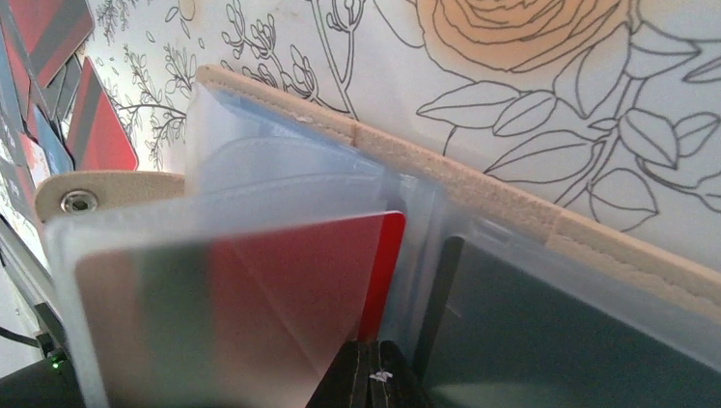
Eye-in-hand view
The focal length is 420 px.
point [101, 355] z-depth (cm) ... 6
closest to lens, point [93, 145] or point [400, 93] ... point [400, 93]
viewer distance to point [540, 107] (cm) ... 6
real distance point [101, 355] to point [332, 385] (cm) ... 4
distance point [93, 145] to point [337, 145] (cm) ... 17
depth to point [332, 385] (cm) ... 7
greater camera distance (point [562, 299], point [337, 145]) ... point [337, 145]
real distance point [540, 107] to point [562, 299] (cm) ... 3
